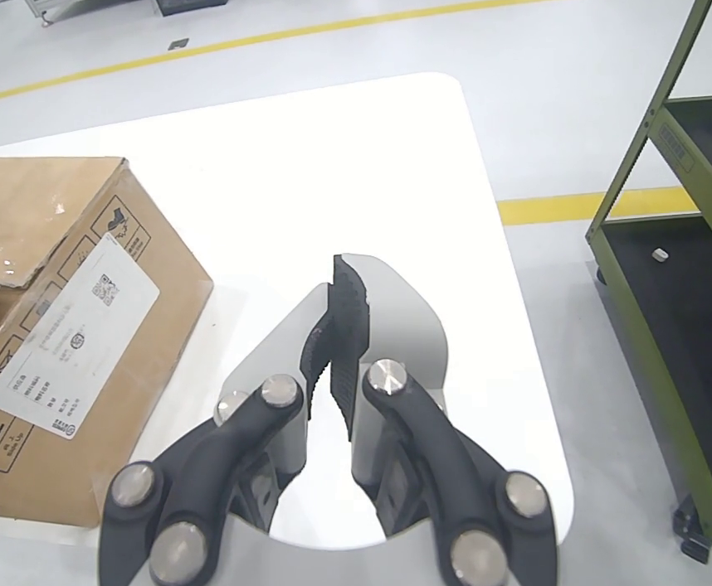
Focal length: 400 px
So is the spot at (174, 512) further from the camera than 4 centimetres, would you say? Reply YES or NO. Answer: YES
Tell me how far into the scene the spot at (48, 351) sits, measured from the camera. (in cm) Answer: roughly 23.6 centimetres
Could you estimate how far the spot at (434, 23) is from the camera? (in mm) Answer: roughly 1950 millimetres
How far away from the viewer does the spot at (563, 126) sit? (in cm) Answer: roughly 140.1 centimetres
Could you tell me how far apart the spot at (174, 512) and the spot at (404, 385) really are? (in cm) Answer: roughly 4.8 centimetres
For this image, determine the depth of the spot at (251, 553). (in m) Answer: roughly 0.060 metres
